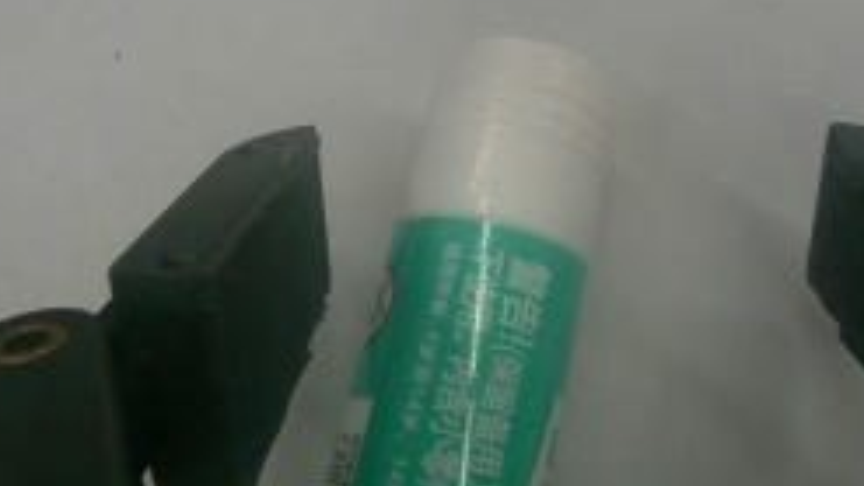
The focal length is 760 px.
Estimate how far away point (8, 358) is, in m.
0.06
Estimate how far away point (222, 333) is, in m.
0.07
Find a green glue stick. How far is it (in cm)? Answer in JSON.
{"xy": [438, 470], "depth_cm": 7.9}
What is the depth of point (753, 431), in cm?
10.1
